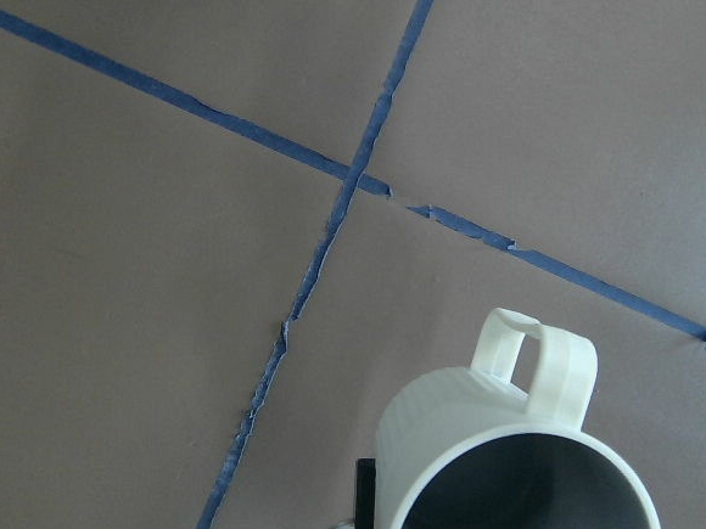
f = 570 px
> What's the z-distance of point <52, 28> from the camera (centimeters)? Number only.
34
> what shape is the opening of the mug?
it's round.
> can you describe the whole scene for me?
a white mug with a dark inside sits at the bottom right, partly cut off by the edge of the photo, with a bit of something black next to it. the surface behind it is a plain brownish grey, with strips of blue tape crossing over it. some of the tape looks torn or wrinkled in places.
> Less than 8 cm from the camera: is that where the cup at <463, 433> is?
No
> Based on this photo, what's the distance between point <52, 28> and the cup at <463, 433> (centimeters)? Number only.
33
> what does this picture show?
it shows a white mug with a handle in front of a brownish-grey surface marked with crossing lines of blue tape.
